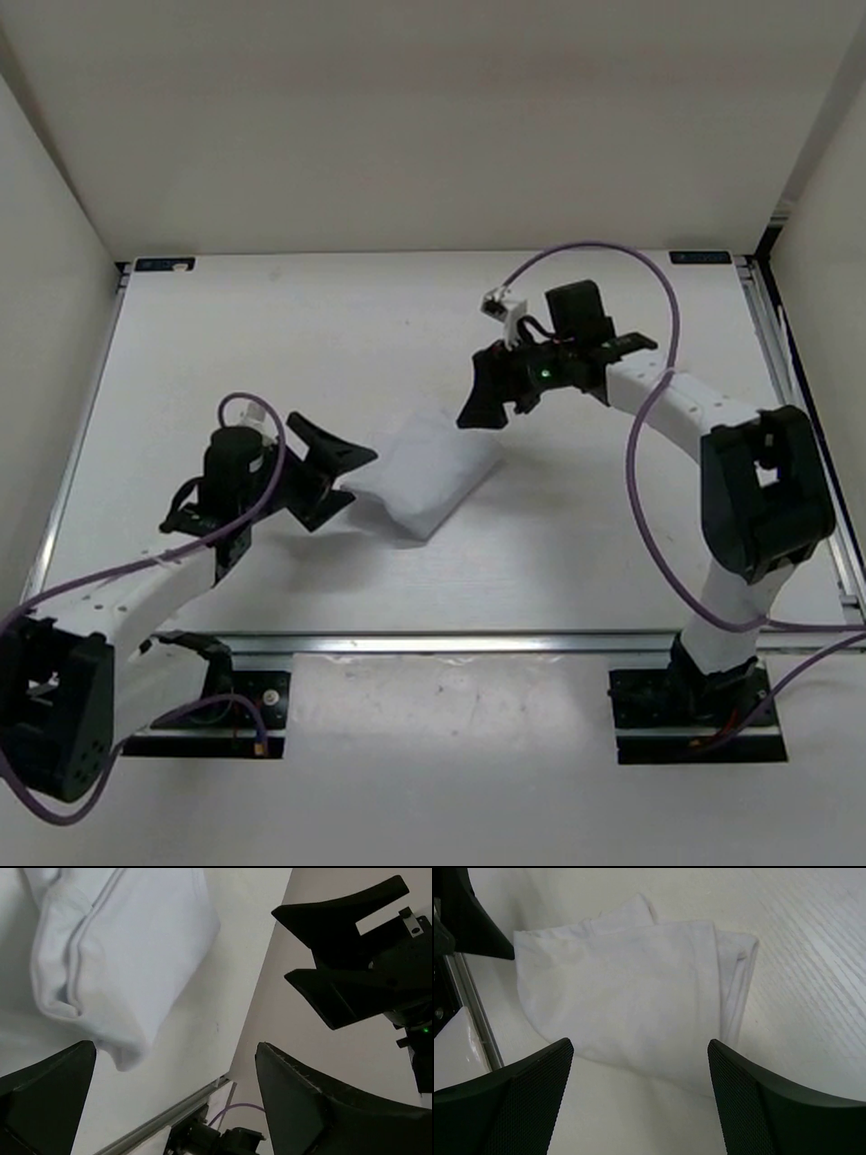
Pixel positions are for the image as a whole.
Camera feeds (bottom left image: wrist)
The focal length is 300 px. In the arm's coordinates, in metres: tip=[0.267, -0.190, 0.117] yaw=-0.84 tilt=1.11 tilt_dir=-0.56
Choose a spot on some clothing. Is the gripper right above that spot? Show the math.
Clothing: at (122, 928)
Spot straight below the gripper: (85, 1015)
Error right in the picture: about 0.064 m
Error up in the picture: about 0.028 m
Picture right, in the arm's axes = (cos(yaw), sin(yaw)) = (cos(-0.84), sin(-0.84)) = (0.667, -0.745)
Picture up, in the arm's axes = (-sin(yaw), cos(yaw)) = (0.745, 0.667)
Move = error right * picture right + error up * picture up = 0.064 * (0.667, -0.745) + 0.028 * (0.745, 0.667) = (0.064, -0.029) m
Target = tip + move = (0.267, -0.190) + (0.064, -0.029) = (0.331, -0.219) m
Distance to move = sqrt(0.064^2 + (-0.029)^2) = 0.070 m
Lined up (within 0.02 m)? 0.070 >= 0.02, so no
